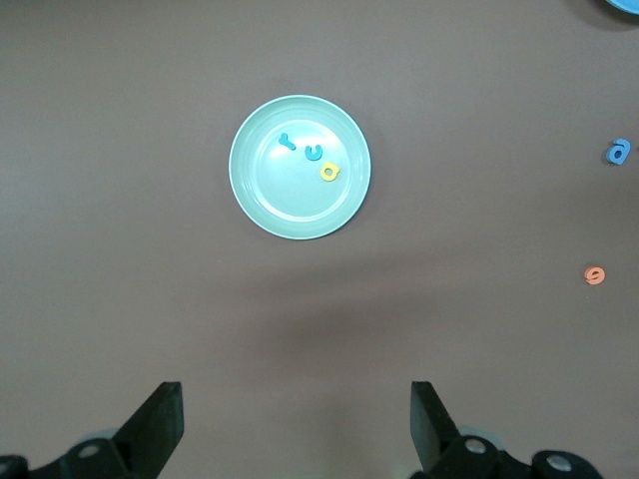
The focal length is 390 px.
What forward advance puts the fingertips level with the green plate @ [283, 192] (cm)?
40.6 cm more.

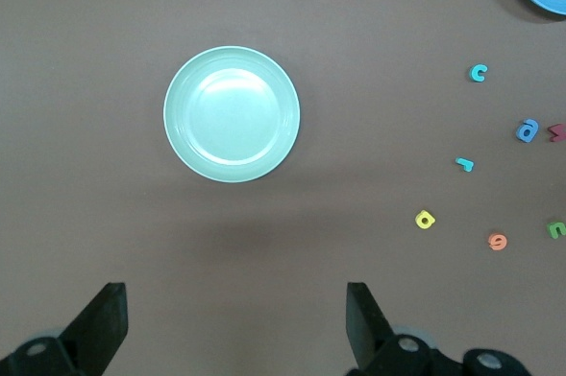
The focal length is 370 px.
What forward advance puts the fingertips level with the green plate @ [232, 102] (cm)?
39.8 cm more.

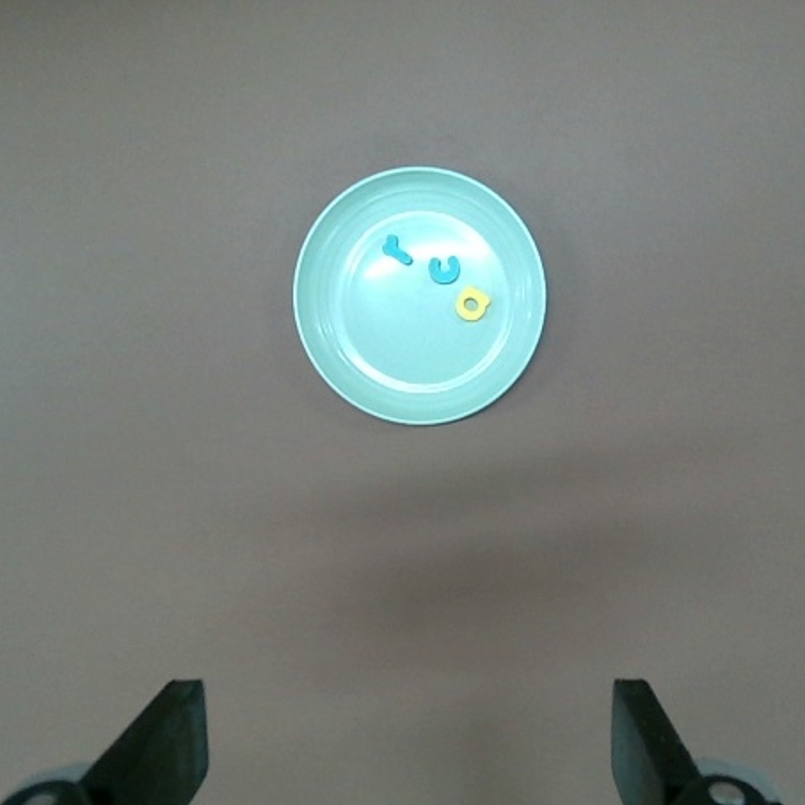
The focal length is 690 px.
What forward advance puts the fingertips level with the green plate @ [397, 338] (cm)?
40.5 cm more.

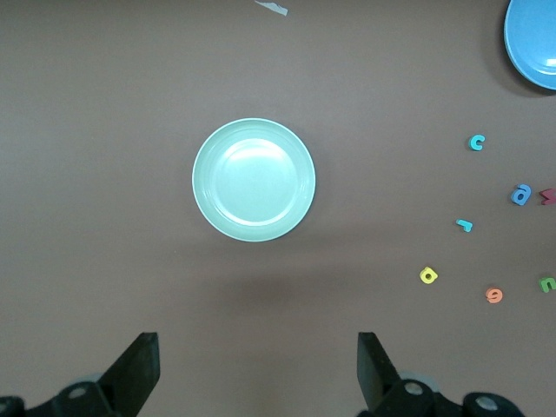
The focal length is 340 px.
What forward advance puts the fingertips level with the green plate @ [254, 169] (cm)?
39.8 cm more.

